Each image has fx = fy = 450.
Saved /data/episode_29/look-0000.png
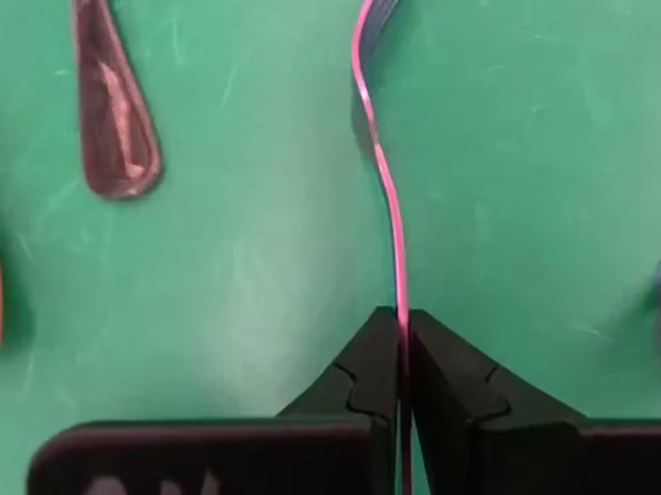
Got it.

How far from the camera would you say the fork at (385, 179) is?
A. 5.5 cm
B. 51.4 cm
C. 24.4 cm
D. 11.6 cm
D.

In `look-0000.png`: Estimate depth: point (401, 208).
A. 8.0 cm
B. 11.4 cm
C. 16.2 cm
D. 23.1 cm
B.

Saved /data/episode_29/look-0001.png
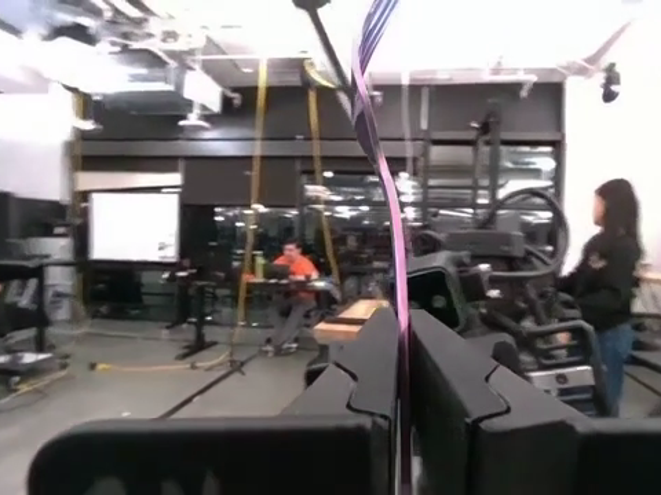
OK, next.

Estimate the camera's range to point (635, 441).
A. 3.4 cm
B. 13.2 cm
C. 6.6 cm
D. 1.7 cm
A.

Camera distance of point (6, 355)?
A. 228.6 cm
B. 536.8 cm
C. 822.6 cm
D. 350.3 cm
D.

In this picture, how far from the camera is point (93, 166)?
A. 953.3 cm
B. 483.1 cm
B.

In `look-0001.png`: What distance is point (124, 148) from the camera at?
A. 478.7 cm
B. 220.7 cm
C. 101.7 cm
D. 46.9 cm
A.

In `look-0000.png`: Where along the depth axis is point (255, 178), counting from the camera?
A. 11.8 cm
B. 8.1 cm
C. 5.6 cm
A.

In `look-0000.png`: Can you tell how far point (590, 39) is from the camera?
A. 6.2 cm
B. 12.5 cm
B.

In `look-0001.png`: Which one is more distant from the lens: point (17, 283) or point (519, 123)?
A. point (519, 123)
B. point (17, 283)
A.

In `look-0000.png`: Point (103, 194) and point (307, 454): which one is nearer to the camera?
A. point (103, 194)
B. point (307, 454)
B.

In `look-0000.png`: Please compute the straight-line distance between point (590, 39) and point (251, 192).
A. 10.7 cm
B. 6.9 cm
A.

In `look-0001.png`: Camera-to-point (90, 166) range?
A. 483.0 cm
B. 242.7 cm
A.

